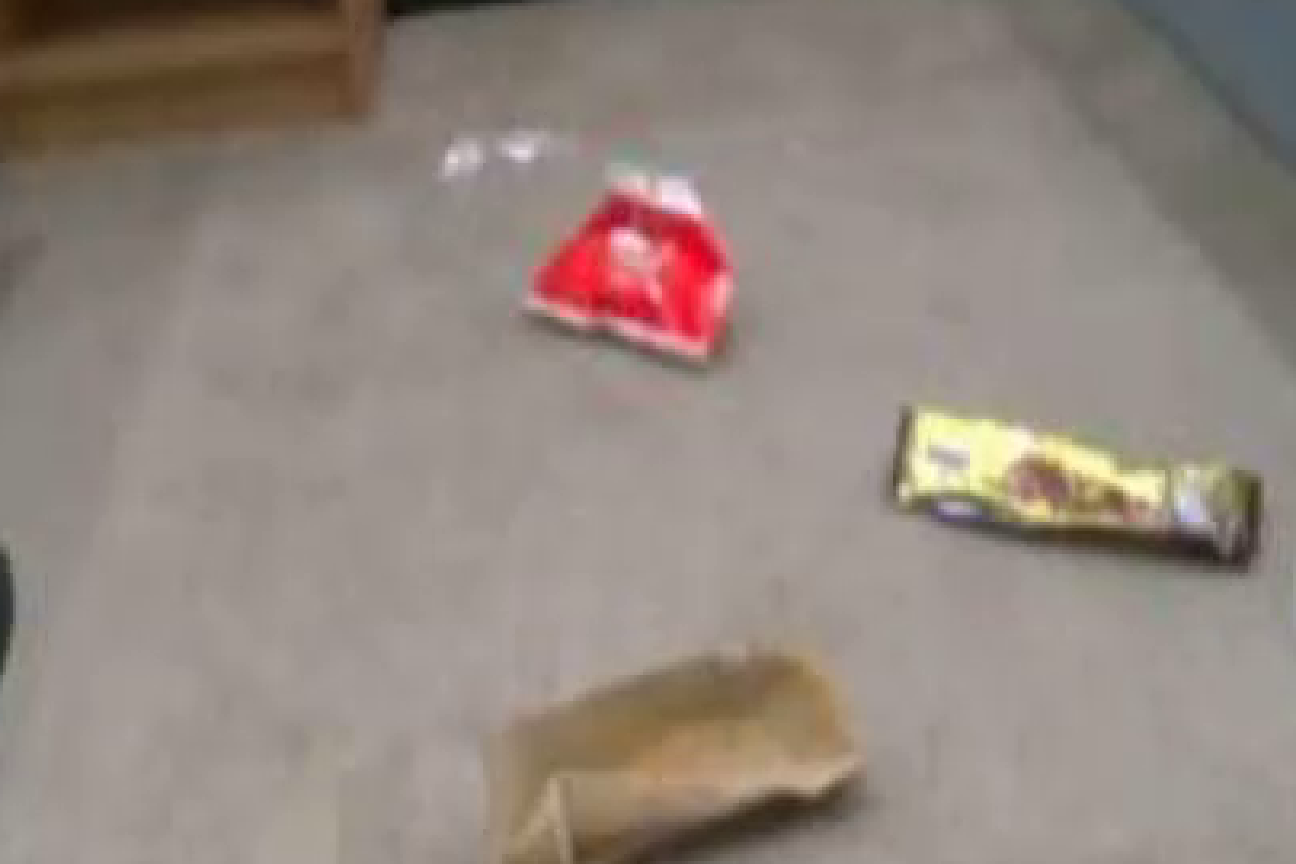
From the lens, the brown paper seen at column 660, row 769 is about 717mm away.
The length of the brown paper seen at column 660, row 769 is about 177mm.
